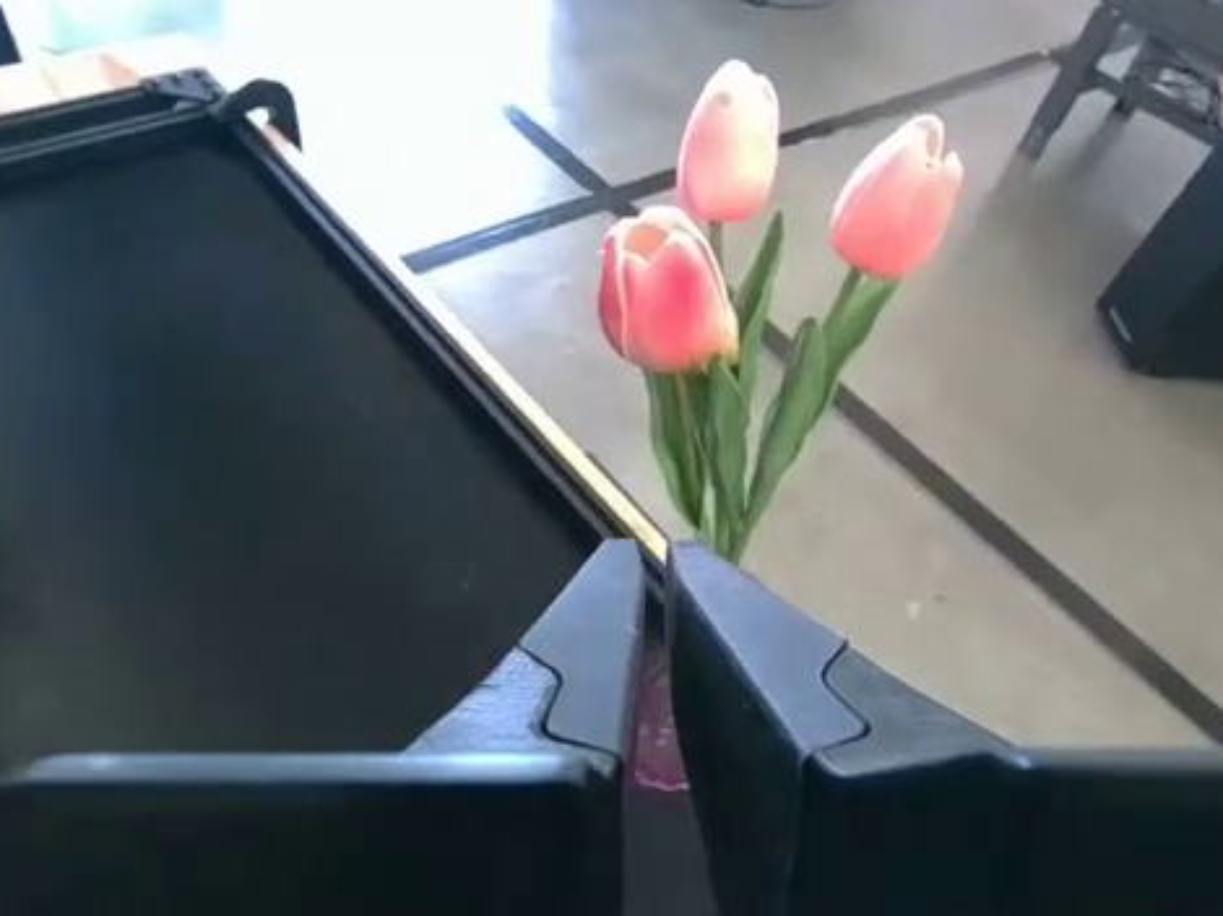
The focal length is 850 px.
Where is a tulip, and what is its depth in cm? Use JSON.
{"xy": [664, 305], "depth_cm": 22.0}
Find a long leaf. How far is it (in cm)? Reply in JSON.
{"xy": [805, 391], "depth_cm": 29.6}
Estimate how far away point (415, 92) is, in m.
2.428
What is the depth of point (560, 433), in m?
0.575
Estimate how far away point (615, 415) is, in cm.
172.7
